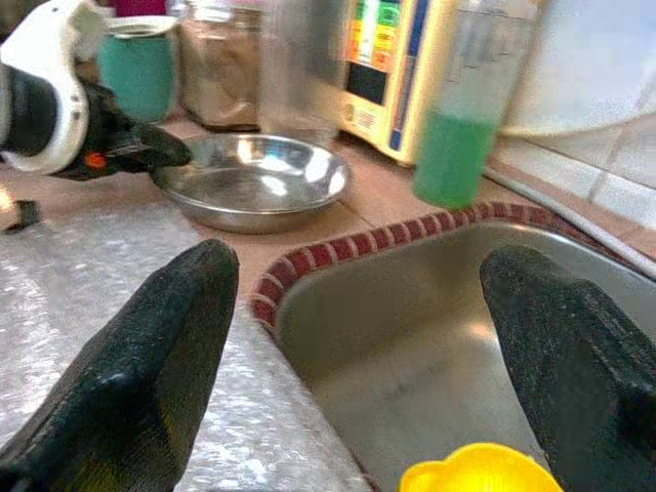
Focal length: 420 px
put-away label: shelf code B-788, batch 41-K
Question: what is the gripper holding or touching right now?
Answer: nothing that i can see

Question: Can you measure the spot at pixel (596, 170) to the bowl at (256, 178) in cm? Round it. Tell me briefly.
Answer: I get 35 cm.

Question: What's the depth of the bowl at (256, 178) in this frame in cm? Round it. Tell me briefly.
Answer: 37 cm, roughly.

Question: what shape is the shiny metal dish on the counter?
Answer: it's round and shallow with a wide rim.

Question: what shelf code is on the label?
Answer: the shelf code is B-788.

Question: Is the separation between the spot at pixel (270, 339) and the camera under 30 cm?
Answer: Yes.

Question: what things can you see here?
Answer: metal dish, sink, green liquid bottle, jars, yellow item, robot arm

